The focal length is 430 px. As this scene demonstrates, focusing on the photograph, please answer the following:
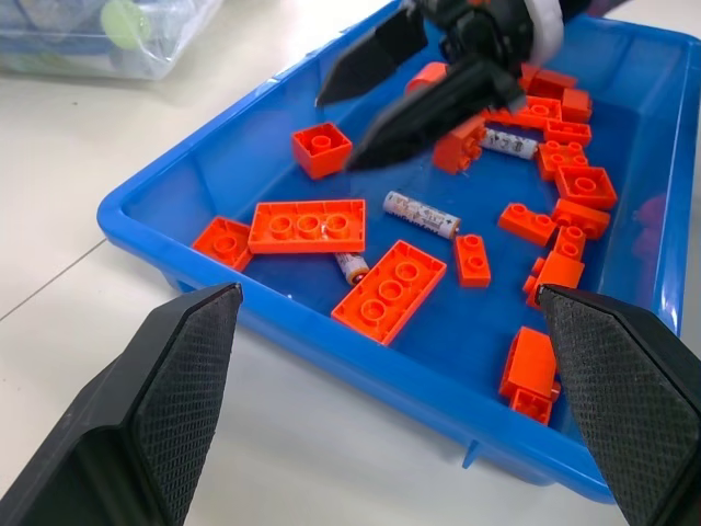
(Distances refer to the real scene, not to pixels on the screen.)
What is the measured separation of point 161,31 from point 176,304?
0.33 m

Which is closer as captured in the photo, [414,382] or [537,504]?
[414,382]

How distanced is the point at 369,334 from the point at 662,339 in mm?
141

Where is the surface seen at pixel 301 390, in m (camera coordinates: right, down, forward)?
(-0.023, 0.057, 0.196)

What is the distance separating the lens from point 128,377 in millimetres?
61

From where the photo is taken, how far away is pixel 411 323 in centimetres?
21.6

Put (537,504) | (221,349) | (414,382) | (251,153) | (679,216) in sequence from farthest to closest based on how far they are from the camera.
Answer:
(251,153) > (679,216) > (537,504) > (414,382) > (221,349)

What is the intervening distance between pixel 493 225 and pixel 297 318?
15.5cm

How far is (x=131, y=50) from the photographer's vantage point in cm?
32.5

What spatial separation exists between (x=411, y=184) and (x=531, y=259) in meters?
0.09

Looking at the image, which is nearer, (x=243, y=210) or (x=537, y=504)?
(x=537, y=504)

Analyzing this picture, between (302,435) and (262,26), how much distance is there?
0.42 m

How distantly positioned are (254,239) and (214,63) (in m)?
0.26

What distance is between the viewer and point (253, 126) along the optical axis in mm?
245

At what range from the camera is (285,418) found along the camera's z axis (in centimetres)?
18.8

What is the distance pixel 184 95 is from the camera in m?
0.36

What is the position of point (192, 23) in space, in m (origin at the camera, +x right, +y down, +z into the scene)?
(-0.127, -0.193, 0.340)

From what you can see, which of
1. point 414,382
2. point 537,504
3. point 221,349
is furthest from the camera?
point 537,504

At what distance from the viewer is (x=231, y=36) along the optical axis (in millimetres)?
430

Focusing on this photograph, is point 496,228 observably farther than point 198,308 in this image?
Yes

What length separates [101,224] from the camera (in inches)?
7.08

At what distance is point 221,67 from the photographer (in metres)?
0.39

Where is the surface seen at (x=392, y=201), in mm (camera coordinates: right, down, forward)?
(24, -38, 256)
